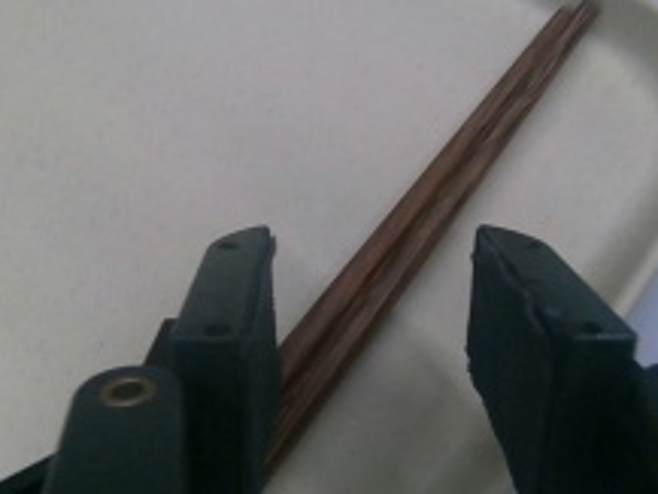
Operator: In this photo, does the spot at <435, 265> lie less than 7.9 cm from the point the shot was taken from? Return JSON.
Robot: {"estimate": false}
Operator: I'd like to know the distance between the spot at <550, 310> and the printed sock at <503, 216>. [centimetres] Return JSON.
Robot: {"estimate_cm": null}
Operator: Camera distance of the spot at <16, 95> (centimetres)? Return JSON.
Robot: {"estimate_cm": 14.1}
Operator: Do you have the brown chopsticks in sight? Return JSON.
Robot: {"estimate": true}
